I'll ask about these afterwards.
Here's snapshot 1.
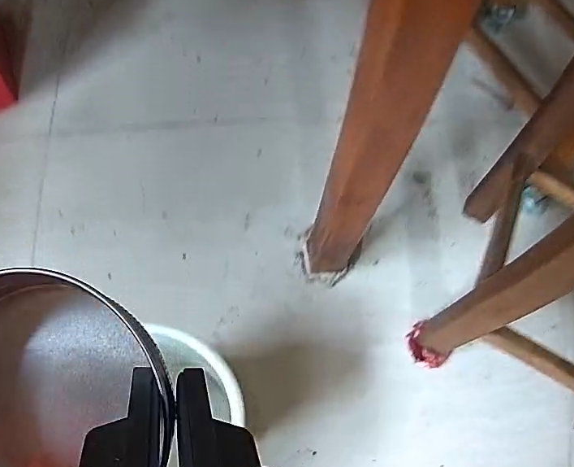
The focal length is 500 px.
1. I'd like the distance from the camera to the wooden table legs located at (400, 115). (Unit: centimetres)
Approx. 31.4 centimetres.
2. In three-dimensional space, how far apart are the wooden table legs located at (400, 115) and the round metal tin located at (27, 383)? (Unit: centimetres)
Approx. 26.9 centimetres.
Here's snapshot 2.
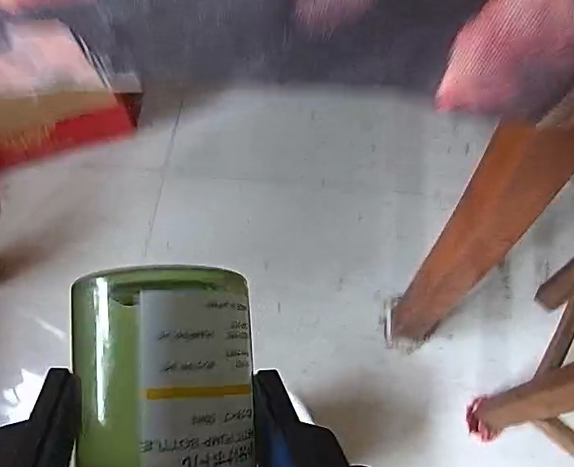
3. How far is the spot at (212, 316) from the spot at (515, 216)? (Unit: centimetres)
Approx. 29.5 centimetres.
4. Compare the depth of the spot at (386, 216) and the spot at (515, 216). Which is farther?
The spot at (386, 216).
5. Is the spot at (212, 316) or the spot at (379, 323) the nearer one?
The spot at (212, 316).
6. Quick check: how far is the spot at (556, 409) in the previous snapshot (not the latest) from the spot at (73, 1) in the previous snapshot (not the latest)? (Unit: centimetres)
Approx. 105.1 centimetres.
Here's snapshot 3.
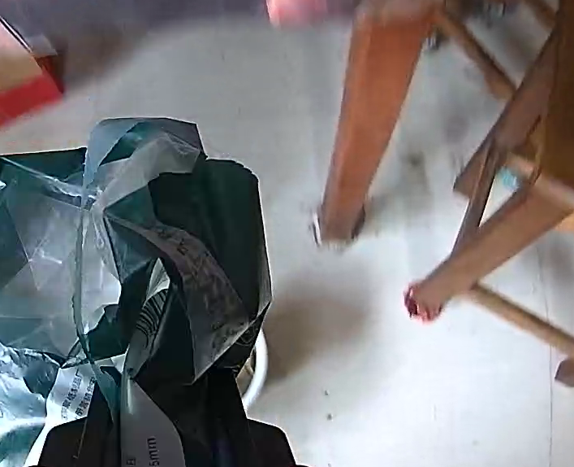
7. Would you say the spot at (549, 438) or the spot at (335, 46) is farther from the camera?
The spot at (335, 46).
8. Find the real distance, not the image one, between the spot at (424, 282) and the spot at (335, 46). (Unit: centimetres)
Approx. 47.5 centimetres.
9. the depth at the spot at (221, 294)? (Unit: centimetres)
Approx. 9.0 centimetres.
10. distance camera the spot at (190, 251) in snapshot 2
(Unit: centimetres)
Approx. 74.7 centimetres.
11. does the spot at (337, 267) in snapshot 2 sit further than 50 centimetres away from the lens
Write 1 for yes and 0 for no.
1
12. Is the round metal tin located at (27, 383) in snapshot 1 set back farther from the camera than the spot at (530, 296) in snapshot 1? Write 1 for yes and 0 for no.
0
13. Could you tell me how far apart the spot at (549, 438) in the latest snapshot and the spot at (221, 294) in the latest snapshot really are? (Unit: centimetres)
Approx. 80.4 centimetres.
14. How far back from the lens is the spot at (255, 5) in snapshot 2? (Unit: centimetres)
Approx. 16.6 centimetres.
